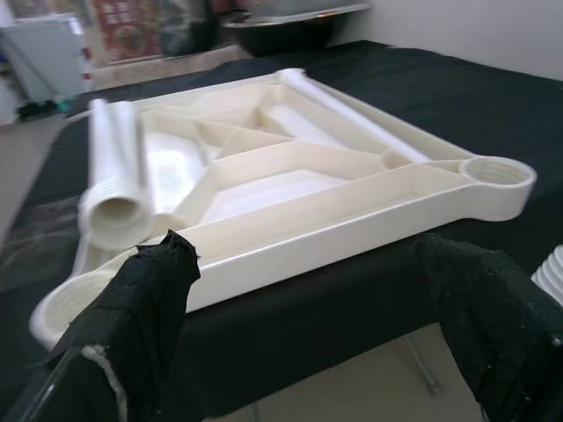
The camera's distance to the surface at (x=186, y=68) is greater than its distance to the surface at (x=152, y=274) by 117.3cm.
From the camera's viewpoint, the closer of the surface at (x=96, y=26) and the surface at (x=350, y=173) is the surface at (x=350, y=173).
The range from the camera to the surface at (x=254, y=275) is 24.2cm.
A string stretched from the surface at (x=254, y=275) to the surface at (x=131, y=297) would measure 17.4cm.
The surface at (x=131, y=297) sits 6.9cm from the camera.
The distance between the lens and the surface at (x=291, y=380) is 28.8cm.
